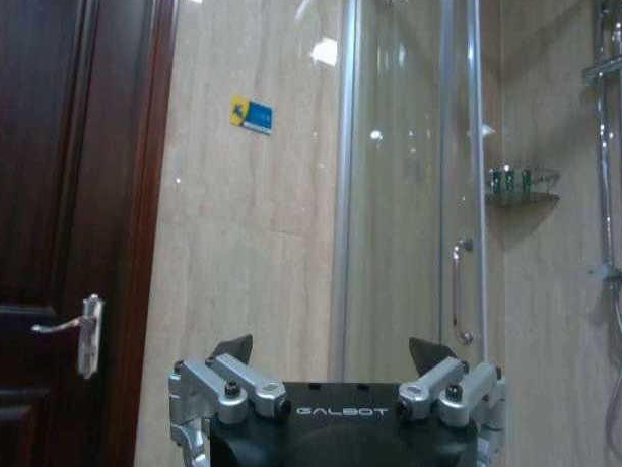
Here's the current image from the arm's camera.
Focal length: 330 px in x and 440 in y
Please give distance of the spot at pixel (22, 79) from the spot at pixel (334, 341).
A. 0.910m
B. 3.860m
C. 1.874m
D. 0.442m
A
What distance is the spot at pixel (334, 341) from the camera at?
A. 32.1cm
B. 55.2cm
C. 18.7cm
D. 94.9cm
D
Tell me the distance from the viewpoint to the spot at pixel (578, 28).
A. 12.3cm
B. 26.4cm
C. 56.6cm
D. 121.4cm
D
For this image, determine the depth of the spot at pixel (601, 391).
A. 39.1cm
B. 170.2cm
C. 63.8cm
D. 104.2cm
D
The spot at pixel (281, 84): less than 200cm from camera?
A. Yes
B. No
A
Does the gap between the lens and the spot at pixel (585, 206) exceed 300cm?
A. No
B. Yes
A
